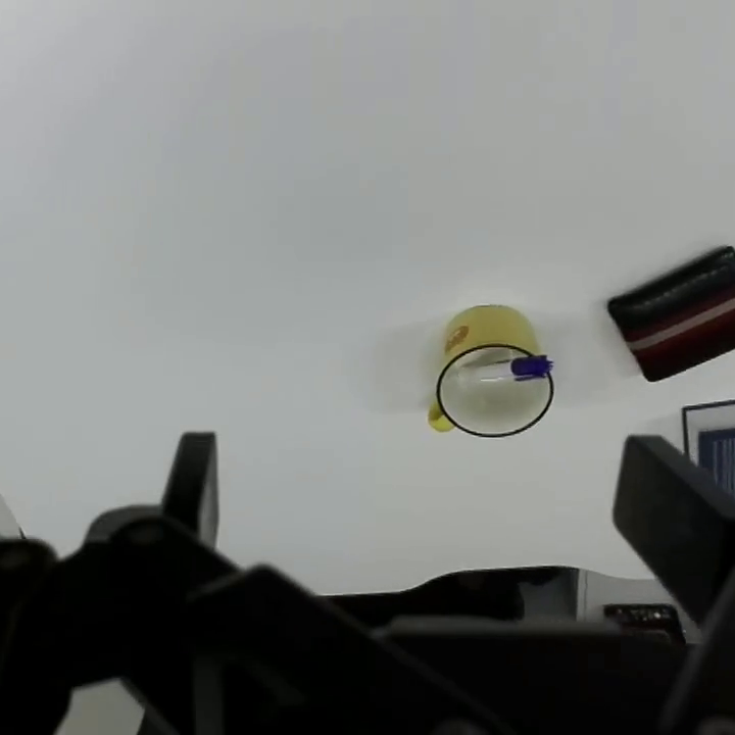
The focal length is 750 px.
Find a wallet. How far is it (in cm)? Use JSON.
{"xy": [692, 314], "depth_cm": 63.6}
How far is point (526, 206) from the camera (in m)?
0.637
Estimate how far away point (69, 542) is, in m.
0.980
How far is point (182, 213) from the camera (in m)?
0.695
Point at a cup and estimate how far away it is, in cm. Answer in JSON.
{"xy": [497, 409], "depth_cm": 66.1}
